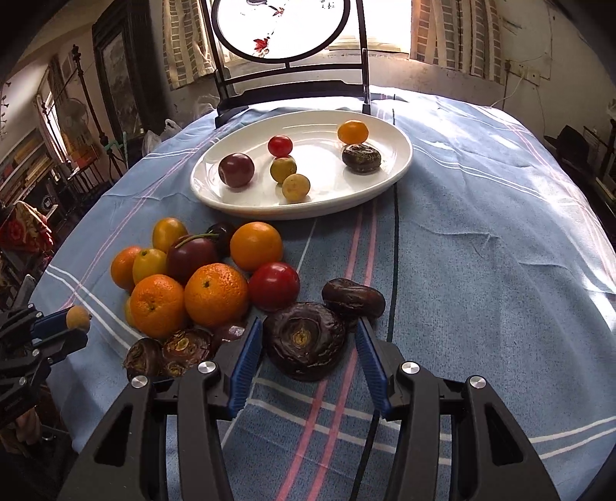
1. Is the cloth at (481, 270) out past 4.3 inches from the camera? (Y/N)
Y
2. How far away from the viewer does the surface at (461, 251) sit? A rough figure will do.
around 6 inches
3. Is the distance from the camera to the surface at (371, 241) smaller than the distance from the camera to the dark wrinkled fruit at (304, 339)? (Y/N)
N
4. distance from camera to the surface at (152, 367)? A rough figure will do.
around 5 inches
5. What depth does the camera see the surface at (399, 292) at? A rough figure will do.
around 6 inches
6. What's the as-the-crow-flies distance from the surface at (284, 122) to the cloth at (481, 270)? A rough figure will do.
around 13 inches
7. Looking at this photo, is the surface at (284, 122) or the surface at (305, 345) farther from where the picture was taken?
the surface at (284, 122)
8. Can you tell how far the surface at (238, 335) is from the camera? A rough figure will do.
around 5 inches
